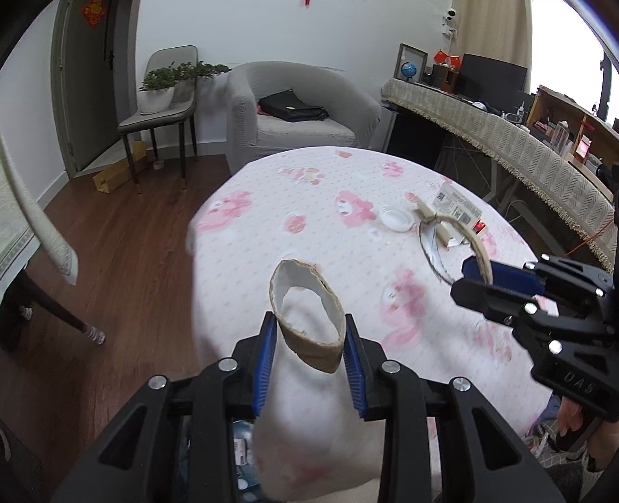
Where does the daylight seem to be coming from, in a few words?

A bright window at upper right

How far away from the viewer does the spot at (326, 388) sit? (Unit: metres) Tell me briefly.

Depth: 0.127 m.

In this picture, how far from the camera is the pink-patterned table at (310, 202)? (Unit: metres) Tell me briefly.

Roughly 0.265 m from the viewpoint.

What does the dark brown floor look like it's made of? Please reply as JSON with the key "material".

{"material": "wood"}

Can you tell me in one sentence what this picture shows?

Black grippers with blue pads work over a round table covered in a white and pink patterned cloth, one holding a beige ring, in a room with a grey armchair, a plant on a chair and a cloth-covered desk.

